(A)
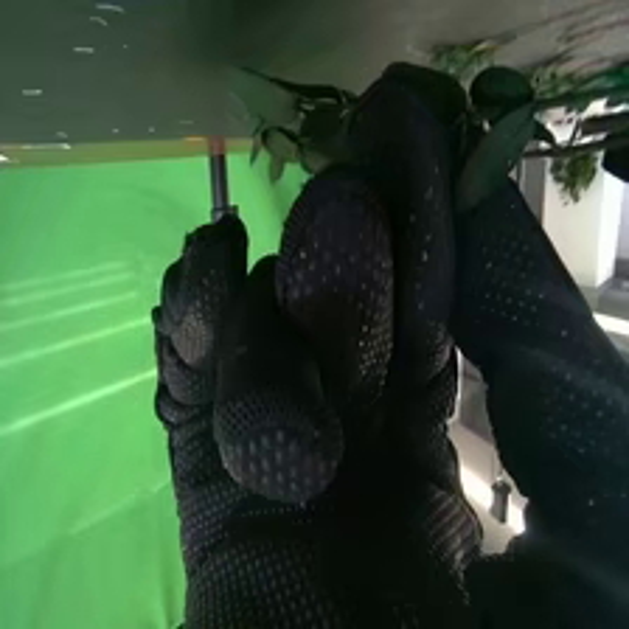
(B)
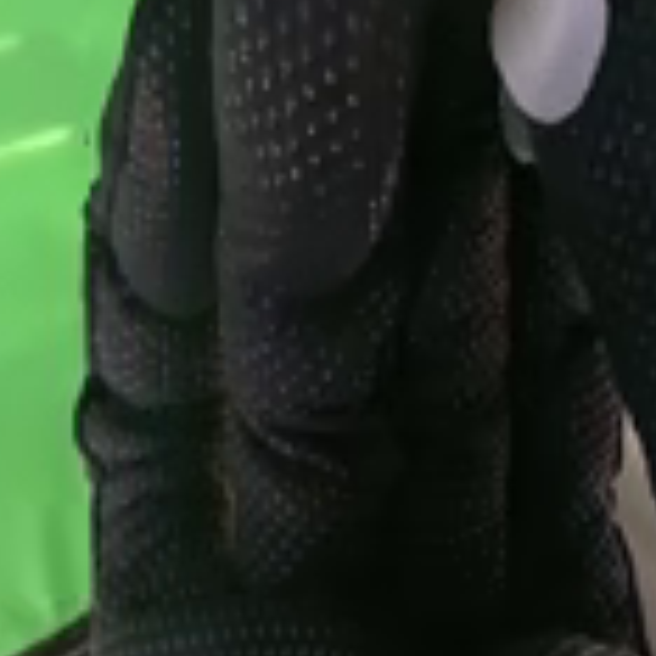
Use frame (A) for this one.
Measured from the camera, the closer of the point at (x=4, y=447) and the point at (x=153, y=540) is the point at (x=4, y=447).
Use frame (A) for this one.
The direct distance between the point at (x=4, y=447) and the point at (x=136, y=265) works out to 46.9 cm.
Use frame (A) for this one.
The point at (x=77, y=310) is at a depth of 102.0 cm.
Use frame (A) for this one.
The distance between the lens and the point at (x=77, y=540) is 108.1 cm.
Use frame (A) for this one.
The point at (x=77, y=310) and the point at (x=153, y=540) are 56.6 cm apart.
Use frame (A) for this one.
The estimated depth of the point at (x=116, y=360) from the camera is 110.3 cm.
